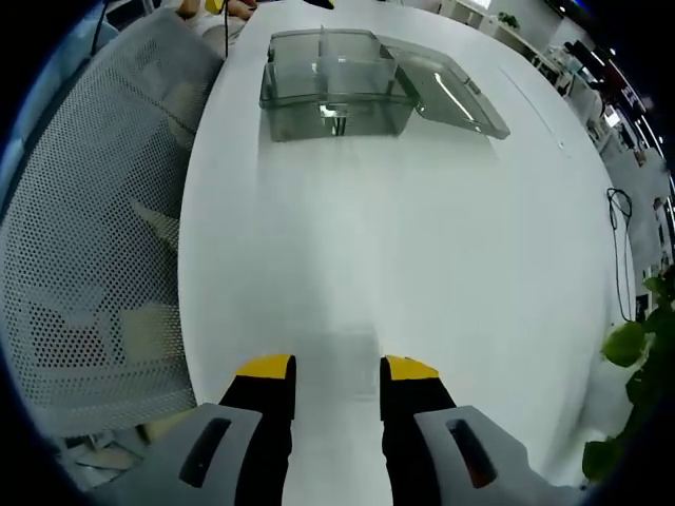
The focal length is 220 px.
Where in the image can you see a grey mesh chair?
(95,211)

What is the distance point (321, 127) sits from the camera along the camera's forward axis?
0.490 feet

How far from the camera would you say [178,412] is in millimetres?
99

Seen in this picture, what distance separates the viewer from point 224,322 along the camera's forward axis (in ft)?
0.424

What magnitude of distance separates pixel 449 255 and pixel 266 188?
0.143 m

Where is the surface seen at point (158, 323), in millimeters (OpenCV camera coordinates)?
(-133, 48, 120)

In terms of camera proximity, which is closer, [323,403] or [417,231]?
[323,403]

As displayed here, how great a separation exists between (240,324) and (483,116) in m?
0.289

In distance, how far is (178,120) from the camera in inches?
7.15

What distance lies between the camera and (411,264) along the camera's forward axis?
146 mm

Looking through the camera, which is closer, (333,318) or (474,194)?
(333,318)

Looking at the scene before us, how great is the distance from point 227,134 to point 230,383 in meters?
0.203

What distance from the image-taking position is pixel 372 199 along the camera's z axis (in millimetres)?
155

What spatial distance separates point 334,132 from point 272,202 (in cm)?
7.6

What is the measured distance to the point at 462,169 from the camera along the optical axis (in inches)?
6.65

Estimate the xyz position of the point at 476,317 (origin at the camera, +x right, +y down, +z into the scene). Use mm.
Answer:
(103, 45, 140)

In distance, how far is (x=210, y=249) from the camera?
0.456 ft
